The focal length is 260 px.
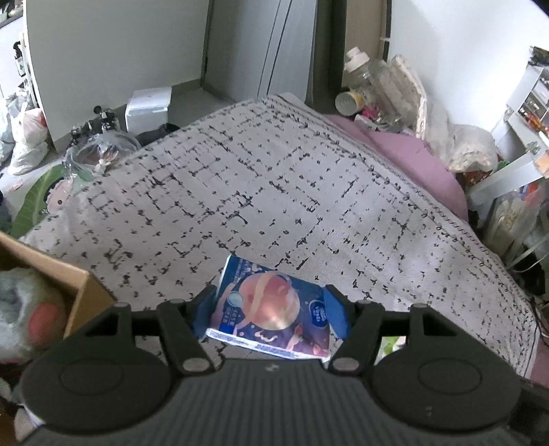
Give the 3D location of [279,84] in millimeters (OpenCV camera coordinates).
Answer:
(36, -652, 1025)

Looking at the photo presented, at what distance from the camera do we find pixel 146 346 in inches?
7.78

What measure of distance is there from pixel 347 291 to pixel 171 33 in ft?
4.442

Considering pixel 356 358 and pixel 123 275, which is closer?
pixel 356 358

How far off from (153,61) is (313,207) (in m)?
1.216

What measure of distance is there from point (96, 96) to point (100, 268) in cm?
110.5

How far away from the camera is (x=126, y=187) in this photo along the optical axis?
28.4cm

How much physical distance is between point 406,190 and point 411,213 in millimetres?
43

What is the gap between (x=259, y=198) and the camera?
1.034ft

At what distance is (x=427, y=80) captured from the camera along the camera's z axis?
62.1 cm

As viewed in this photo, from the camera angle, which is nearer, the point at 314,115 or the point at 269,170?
the point at 269,170

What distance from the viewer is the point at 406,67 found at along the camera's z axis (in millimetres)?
415

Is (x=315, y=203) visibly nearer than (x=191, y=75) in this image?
Yes

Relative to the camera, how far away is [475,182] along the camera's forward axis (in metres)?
0.493

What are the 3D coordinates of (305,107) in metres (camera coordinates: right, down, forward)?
(0.068, -0.246, 0.473)

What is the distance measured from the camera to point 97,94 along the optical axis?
0.856 meters

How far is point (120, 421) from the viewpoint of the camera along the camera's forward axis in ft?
0.113

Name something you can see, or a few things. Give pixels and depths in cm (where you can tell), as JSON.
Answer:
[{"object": "cardboard box", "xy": [82, 288], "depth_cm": 13.0}, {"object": "blue tissue pack", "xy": [271, 308], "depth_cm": 12.9}, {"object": "pink sheet", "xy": [411, 154], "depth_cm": 45.3}, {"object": "white box", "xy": [149, 106], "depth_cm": 92.2}, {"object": "patterned blanket", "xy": [274, 192], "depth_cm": 32.4}, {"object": "plush toy", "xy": [27, 308]}]
